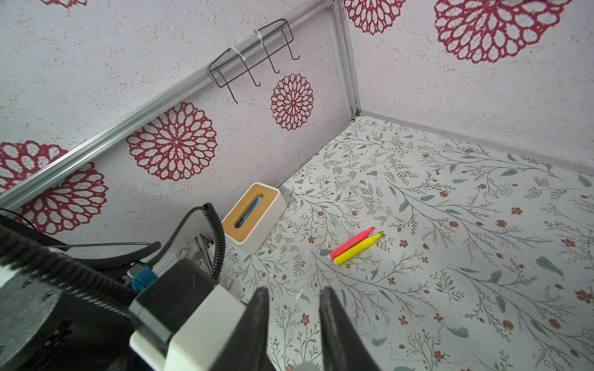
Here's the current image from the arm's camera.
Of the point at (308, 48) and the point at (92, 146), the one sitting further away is the point at (308, 48).
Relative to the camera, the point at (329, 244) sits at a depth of 49.8 centimeters.
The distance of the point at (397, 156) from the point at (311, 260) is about 36.4 centimeters.
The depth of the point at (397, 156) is 59.2 centimeters.
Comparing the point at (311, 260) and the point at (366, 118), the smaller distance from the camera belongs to the point at (311, 260).
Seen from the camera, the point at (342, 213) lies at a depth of 54.0 centimeters.
